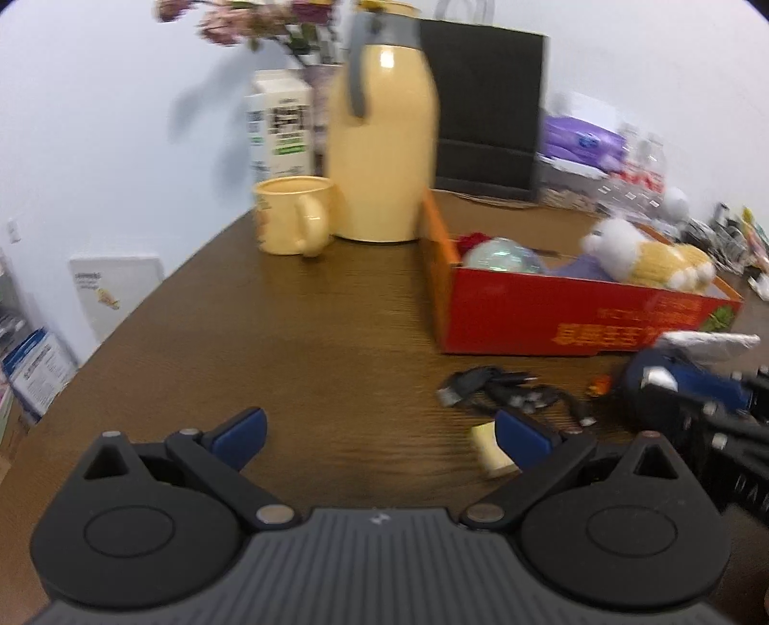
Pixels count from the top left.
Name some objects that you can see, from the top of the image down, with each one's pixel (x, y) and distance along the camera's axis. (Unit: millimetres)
black box: [488, 79]; 432 mm
milk carton: [280, 126]; 439 mm
purple tissue pack: [570, 139]; 439 mm
yellow thermos jug: [380, 156]; 381 mm
clear plastic bottle: [652, 182]; 512 mm
clear plastic bottle: [624, 194]; 545 mm
yellow mug: [291, 214]; 376 mm
plush toy: [625, 253]; 257 mm
clear plastic ball: [500, 254]; 287 mm
red cardboard box: [475, 311]; 238 mm
yellow block: [495, 463]; 175 mm

